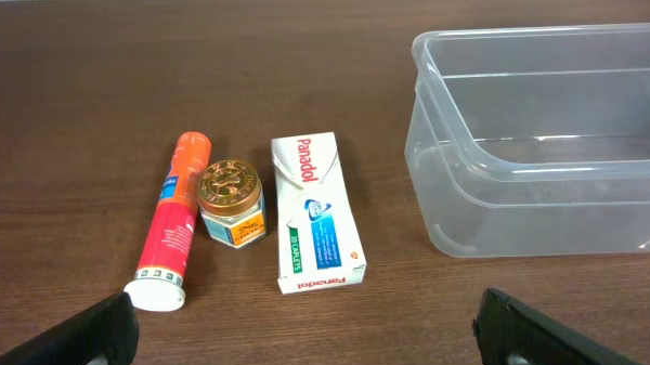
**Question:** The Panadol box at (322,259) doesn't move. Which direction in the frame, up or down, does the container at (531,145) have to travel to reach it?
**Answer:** down

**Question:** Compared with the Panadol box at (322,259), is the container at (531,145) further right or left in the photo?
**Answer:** right

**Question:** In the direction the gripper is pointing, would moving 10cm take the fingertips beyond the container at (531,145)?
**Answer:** No.

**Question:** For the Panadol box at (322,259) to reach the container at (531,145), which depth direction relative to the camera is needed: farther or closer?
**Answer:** farther

